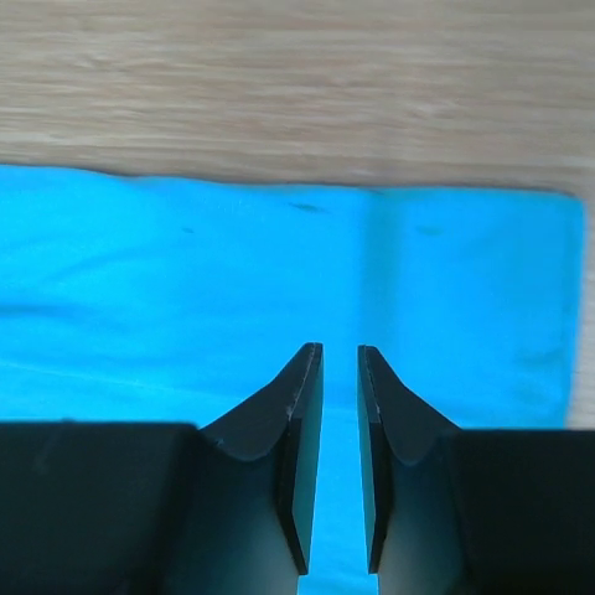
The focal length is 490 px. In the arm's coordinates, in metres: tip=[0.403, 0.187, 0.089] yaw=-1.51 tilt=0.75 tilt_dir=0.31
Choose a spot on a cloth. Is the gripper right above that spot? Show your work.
Cloth: at (112, 298)
Where the gripper would land: (376, 312)
Offset right in the image: about -0.135 m
Offset up in the image: about 0.001 m
Image right, in the arm's axes = (cos(yaw), sin(yaw)) = (cos(-1.51), sin(-1.51)) = (0.061, -0.998)
Image up, in the arm's axes = (-sin(yaw), cos(yaw)) = (0.998, 0.061)
Move = offset right * image right + offset up * image up = -0.135 * (0.061, -0.998) + 0.001 * (0.998, 0.061) = (-0.007, 0.135) m
Goal = tip + move = (0.403, 0.187) + (-0.007, 0.135) = (0.396, 0.322) m
Distance to move = sqrt((-0.007)^2 + 0.135^2) = 0.135 m
Lined up (within 0.02 m)? 0.135 >= 0.02, so no
